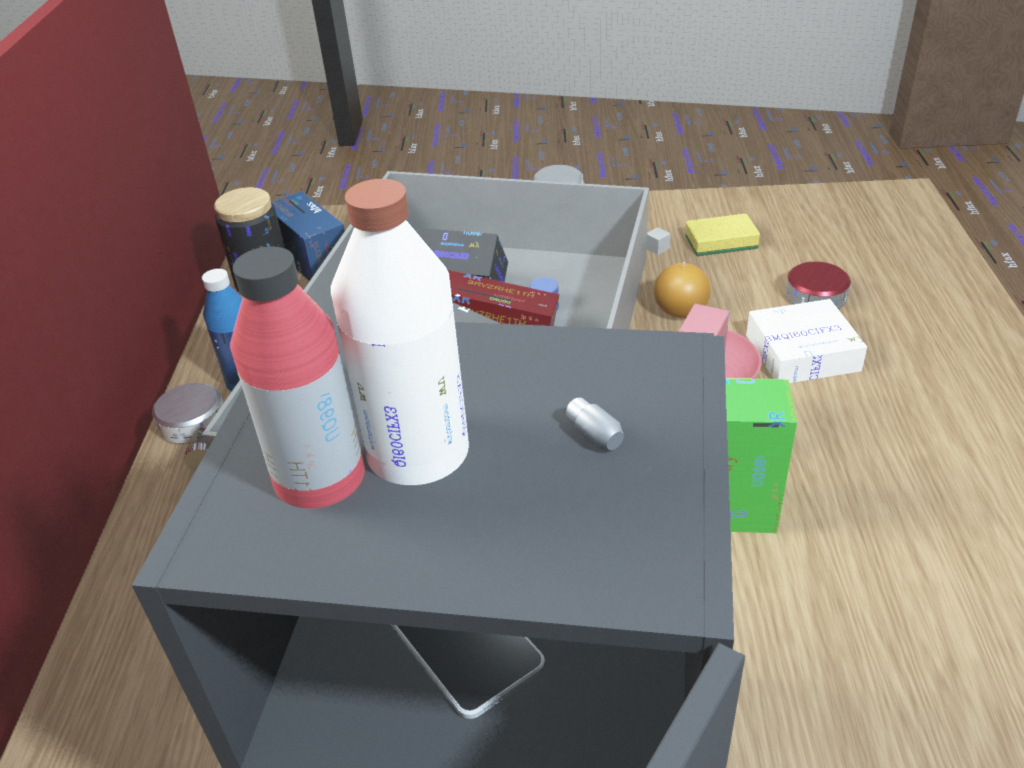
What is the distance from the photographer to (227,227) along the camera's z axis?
1.35 m

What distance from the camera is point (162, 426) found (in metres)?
1.17

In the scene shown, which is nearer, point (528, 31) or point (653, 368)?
point (653, 368)

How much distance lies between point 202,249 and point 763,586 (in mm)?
1043

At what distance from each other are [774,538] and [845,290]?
17.57 inches

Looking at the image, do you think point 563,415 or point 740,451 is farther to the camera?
point 740,451

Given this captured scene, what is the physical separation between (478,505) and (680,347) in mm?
192

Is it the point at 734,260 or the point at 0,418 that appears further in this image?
the point at 734,260

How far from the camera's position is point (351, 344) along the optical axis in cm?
50.3

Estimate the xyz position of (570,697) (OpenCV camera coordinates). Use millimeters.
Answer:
(40, 217, 659)

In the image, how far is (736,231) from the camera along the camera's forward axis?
4.739ft

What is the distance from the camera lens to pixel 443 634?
0.69m

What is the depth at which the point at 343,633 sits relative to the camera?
0.71 meters

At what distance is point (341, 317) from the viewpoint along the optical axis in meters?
0.50

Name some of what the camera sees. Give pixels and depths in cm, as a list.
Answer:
- can (186, 411): 118.1 cm
- block (658, 241): 144.2 cm

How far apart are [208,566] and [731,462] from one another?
0.59 m

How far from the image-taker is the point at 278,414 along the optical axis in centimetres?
50.3

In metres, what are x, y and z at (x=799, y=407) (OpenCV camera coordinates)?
(0.354, 0.029, 1.175)
